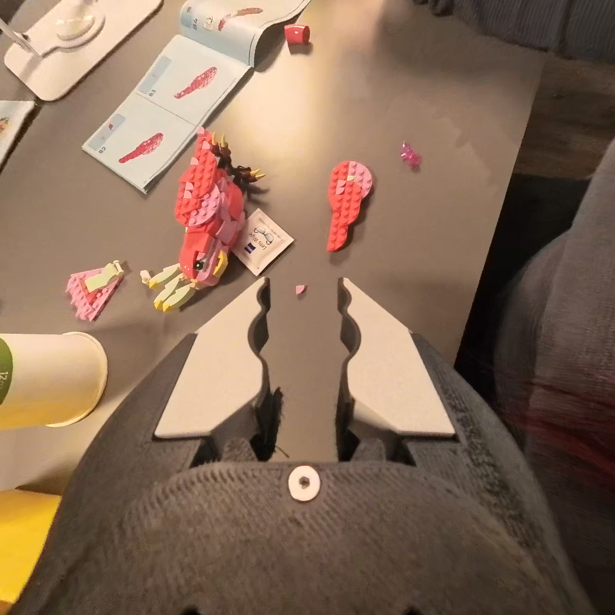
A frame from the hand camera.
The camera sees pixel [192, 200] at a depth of 21.9cm.
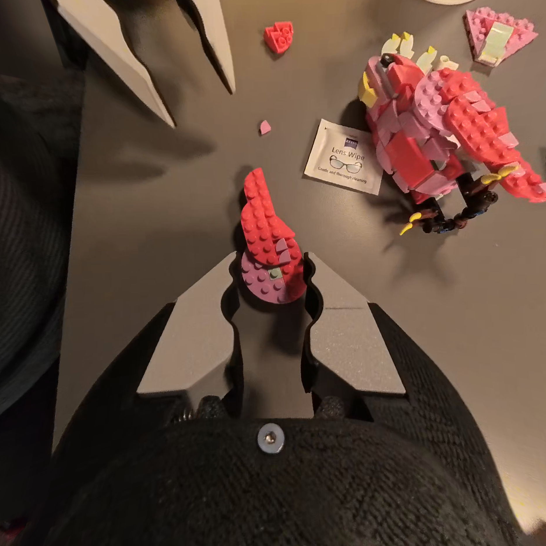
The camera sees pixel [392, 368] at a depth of 6.8cm.
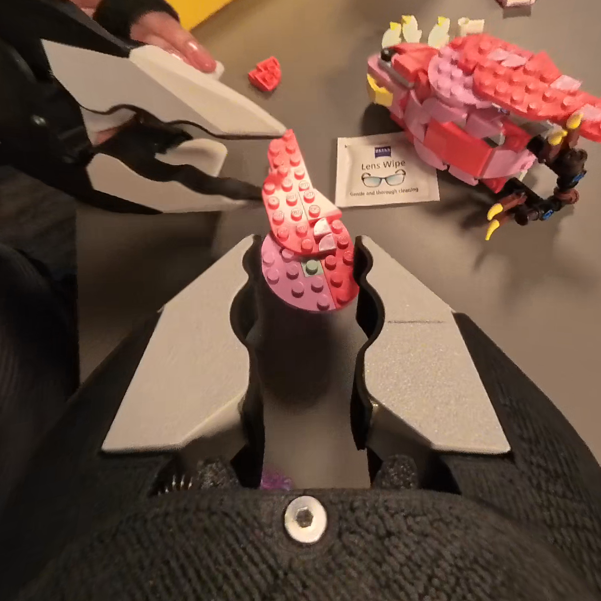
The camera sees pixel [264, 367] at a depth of 17.6cm.
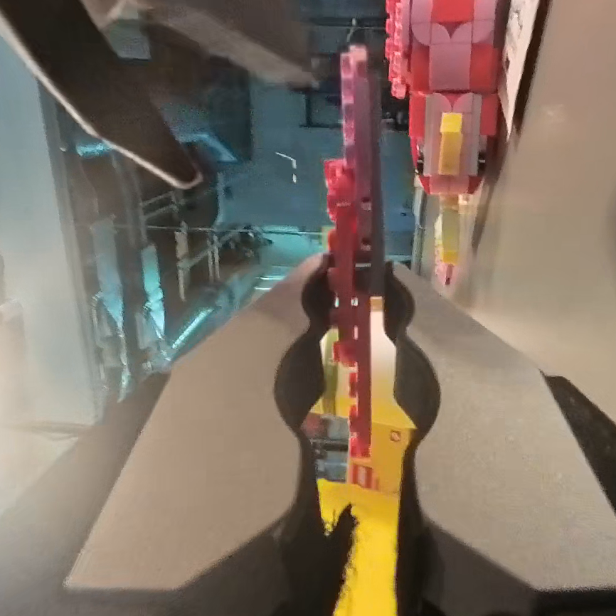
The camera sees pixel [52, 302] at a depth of 340.2cm.
